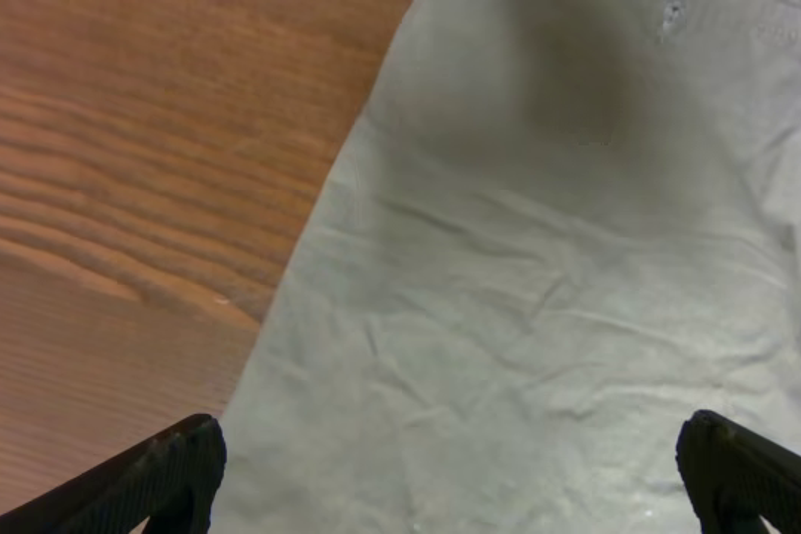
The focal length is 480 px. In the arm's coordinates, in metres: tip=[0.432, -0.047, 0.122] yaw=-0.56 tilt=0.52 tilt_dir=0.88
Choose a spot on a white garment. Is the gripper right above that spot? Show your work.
White garment: at (619, 200)
Going straight down, the gripper lands at: (431, 356)
Gap right in the picture ≈ 0.090 m
Gap up in the picture ≈ 0.075 m
Picture right, in the arm's axes = (cos(yaw), sin(yaw)) = (cos(-0.56), sin(-0.56)) = (0.847, -0.531)
Picture up, in the arm's axes = (-sin(yaw), cos(yaw)) = (0.531, 0.847)
Move = gap right × picture right + gap up × picture up = 0.090 × (0.847, -0.531) + 0.075 × (0.531, 0.847) = (0.116, 0.016) m
Goal = tip + move = (0.432, -0.047) + (0.116, 0.016) = (0.548, -0.031) m
Distance to move = √(0.116² + 0.016²) = 0.117 m
Lined up (within 0.02 m)? 0.117 ≥ 0.02, so no
